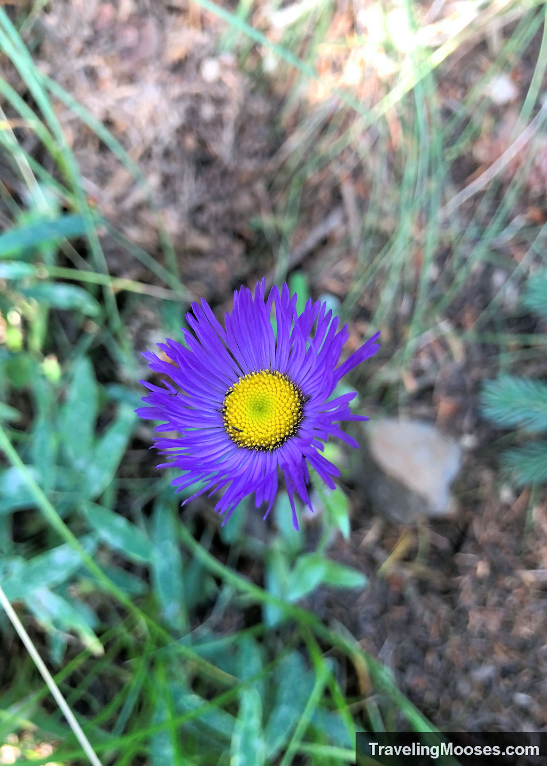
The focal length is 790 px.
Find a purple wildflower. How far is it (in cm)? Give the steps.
Pixel: (254, 397)
Edges: (185, 502), (315, 303)
Apparent size = sqrt((315 - 185)^2 + (502 - 303)^2) = 238 px
True size: about 4.1 cm
Distance from the camera = focal length * true size / apparent size = 790 * 4.1 / 238 = 13.6 cm
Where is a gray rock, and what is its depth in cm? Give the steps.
Pixel: (407, 469)
Edges: (361, 427), (453, 512)
Apparent size = sqrt((453 - 361)^2 + (512 - 427)^2) = 125 px
True size: about 2.7 cm
Distance from the camera = focal length * true size / apparent size = 790 * 2.7 / 125 = 17.1 cm
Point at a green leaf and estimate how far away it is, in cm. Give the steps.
Pixel: (169, 566)
Edges: (159, 499), (178, 630)
Apparent size = sqrt((178 - 159)^2 + (630 - 499)^2) = 132 px
True size: about 2.7 cm
Distance from the camera = focal length * true size / apparent size = 790 * 2.7 / 132 = 16.2 cm
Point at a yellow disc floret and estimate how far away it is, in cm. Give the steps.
Pixel: (263, 409)
Edges: (227, 434), (297, 386)
Apparent size = sqrt((297 - 227)^2 + (434 - 386)^2) = 85 px
True size: about 1.5 cm
Distance from the camera = focal length * true size / apparent size = 790 * 1.5 / 85 = 13.9 cm
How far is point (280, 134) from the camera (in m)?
0.18
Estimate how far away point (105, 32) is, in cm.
17.0
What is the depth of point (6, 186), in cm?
17.2
